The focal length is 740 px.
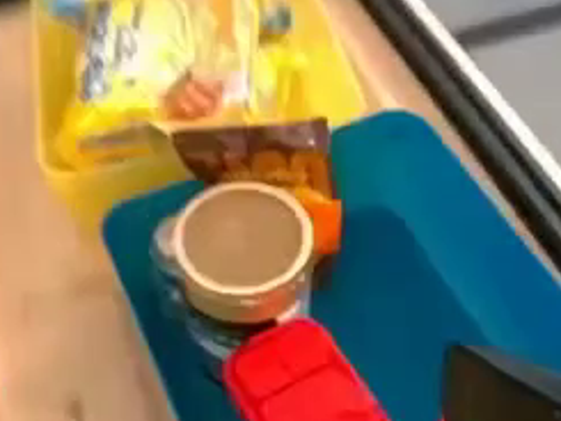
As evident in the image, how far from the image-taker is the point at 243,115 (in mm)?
406

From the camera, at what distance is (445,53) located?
1.757ft

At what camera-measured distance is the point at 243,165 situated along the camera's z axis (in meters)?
0.367

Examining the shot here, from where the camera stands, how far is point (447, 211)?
1.415 ft

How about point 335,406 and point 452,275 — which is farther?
point 452,275

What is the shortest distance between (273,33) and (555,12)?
168.4 centimetres

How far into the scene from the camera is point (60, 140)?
1.351 ft

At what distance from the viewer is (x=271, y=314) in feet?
1.032

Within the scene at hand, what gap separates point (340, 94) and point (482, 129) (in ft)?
0.319

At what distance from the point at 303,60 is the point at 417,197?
0.356ft

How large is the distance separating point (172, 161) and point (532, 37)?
1.676 meters

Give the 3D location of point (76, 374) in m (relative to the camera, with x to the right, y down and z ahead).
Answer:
(-0.112, 0.090, 0.395)

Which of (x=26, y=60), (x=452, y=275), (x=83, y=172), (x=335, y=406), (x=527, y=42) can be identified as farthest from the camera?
(x=527, y=42)

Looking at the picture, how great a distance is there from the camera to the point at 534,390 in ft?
0.305

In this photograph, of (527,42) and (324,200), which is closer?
(324,200)

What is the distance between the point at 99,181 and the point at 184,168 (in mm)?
48

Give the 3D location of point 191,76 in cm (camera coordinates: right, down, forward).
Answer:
(-5.1, -7.5, 42.0)

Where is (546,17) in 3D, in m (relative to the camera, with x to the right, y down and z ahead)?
(0.620, -0.459, 1.958)

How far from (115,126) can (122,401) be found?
0.493 feet

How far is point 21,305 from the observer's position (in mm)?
421

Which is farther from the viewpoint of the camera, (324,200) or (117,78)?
(117,78)

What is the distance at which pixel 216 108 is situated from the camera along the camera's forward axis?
16.02 inches

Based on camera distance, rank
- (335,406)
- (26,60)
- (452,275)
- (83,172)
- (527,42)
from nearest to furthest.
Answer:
1. (335,406)
2. (83,172)
3. (452,275)
4. (26,60)
5. (527,42)
